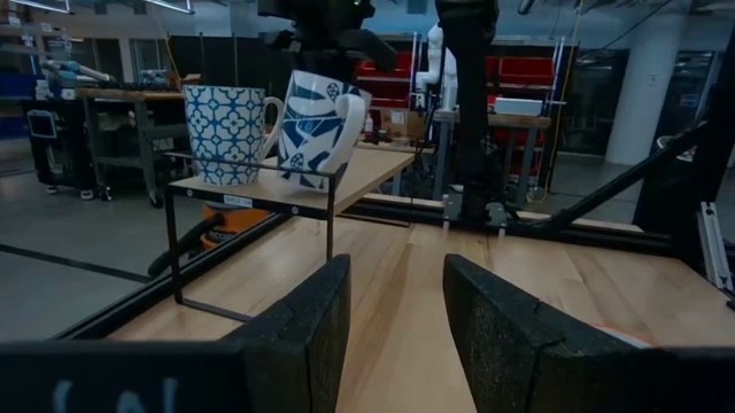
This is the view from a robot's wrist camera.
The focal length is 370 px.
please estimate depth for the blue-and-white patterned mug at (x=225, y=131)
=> 1.3 ft
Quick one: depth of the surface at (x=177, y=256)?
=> 1.4 ft
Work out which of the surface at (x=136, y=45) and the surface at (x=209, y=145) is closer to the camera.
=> the surface at (x=209, y=145)
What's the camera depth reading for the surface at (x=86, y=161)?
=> 10.9 ft
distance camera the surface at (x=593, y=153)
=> 14.2 ft
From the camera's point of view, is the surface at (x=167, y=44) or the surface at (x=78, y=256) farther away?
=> the surface at (x=167, y=44)
